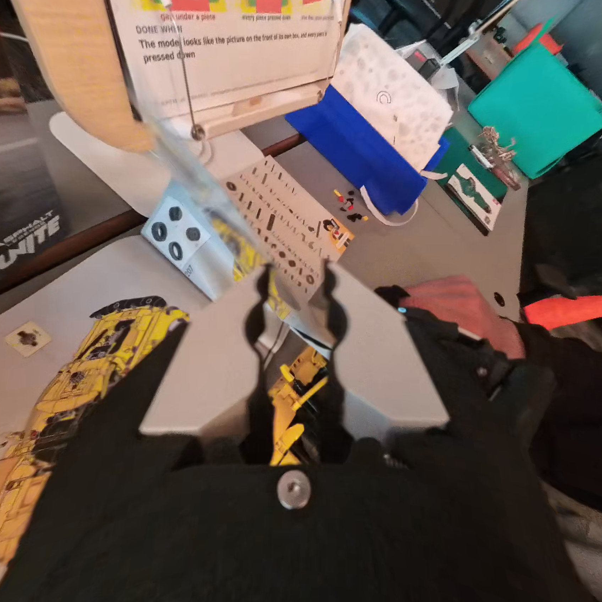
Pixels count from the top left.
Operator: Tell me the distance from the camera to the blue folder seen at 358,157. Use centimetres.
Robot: Roughly 48.7 cm
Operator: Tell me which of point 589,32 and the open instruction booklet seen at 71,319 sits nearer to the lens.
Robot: The open instruction booklet seen at 71,319
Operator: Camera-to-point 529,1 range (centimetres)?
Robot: Roughly 475.4 cm
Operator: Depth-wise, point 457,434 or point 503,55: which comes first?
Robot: Point 457,434
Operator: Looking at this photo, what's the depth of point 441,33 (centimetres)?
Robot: Roughly 264.1 cm
